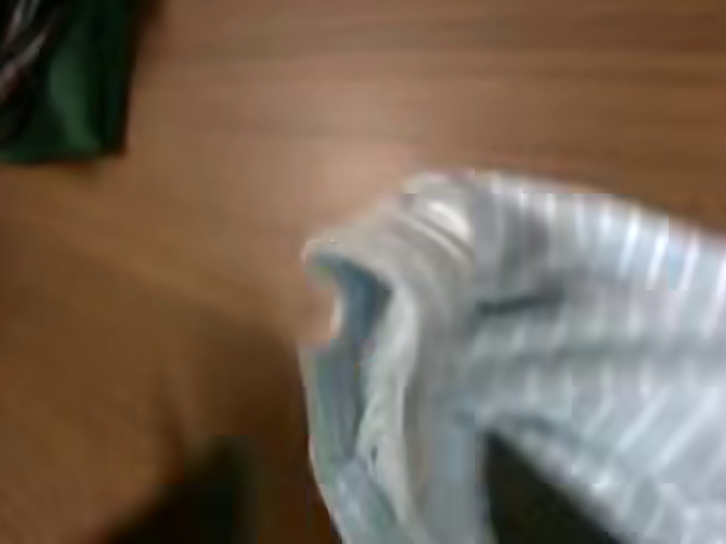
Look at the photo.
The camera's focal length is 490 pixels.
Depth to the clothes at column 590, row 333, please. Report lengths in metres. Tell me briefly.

Maybe 0.173 metres.

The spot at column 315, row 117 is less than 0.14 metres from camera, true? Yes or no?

no

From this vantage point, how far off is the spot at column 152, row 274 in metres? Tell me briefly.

Around 0.302 metres.

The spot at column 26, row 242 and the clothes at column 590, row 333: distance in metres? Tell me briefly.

0.402 metres

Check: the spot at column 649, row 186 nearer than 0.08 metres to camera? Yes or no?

no

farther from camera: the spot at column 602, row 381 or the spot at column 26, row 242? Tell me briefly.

It's the spot at column 26, row 242.

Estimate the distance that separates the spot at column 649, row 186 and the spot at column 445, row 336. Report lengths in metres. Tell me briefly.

Straight line: 0.091 metres.

